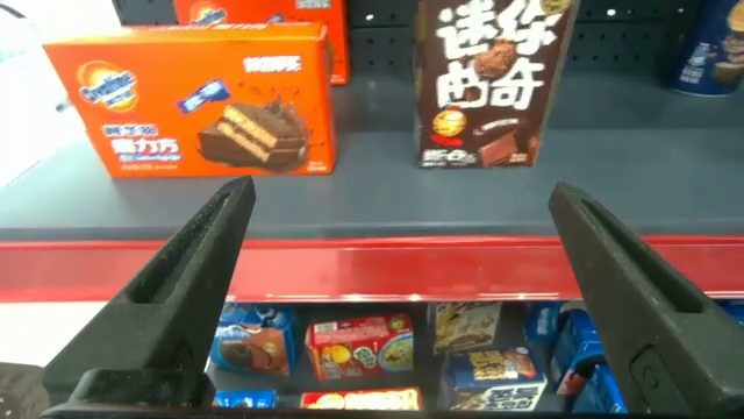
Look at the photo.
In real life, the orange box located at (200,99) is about 17.7cm long.
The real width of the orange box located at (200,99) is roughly 10.4cm.
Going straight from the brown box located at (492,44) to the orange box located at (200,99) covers 19.2cm.
